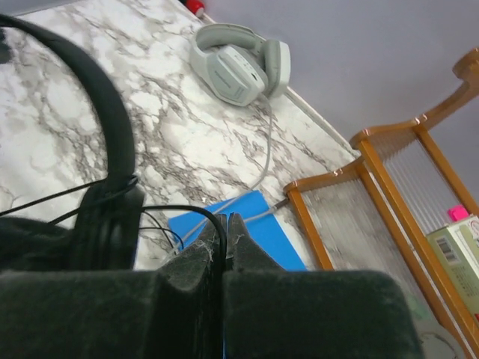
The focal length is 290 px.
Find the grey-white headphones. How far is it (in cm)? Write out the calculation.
Position in the image: (236, 76)
Edge pixels: (191, 65), (290, 65)
Apparent size = 290 - 191 = 99 px
Real size: about 18.4 cm
Depth = focal length * real size / apparent size = 290 * 18.4 / 99 = 53.9 cm
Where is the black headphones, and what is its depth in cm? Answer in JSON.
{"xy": [102, 239], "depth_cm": 15.9}
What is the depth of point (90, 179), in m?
0.414
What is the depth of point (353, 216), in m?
0.528
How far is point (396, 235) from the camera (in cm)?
51.7
